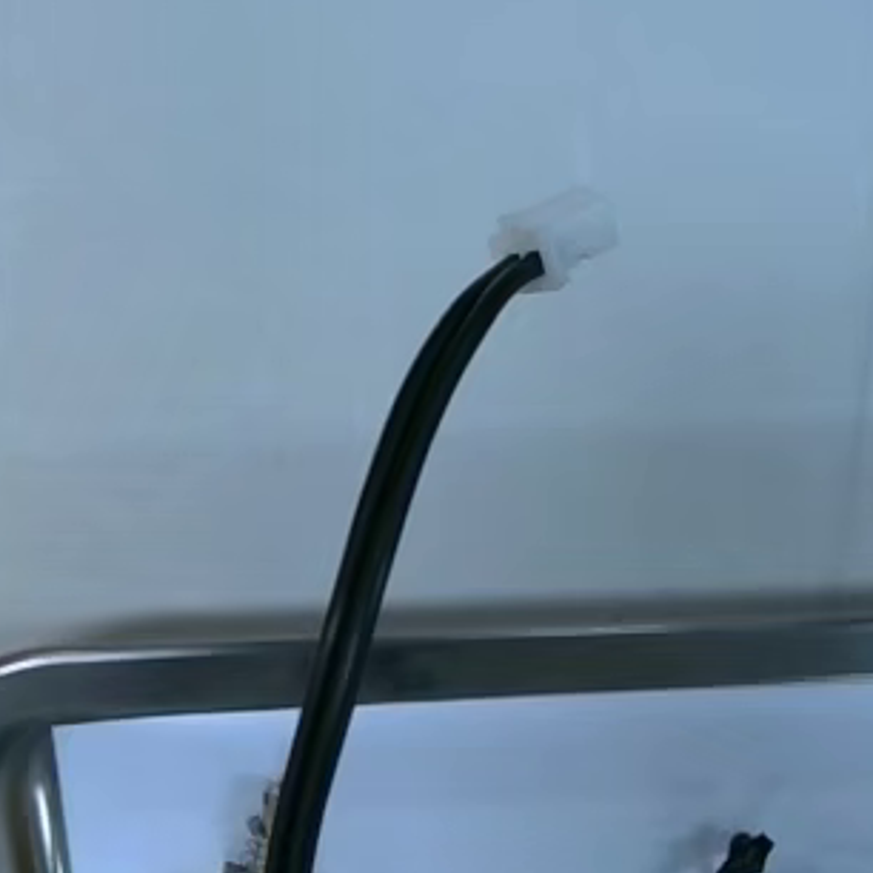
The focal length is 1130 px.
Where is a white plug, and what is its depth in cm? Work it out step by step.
Location: (563, 229)
Edges: (534, 206), (577, 262)
Apparent span = √((577 - 534)² + (262 - 206)²) = 71 px
True span ≈ 1.2 cm
Depth = focal length × true span / apparent span = 1130 × 1.2 / 71 = 19.1 cm
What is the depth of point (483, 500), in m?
0.21
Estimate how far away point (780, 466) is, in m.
0.21
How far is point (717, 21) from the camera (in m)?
0.19
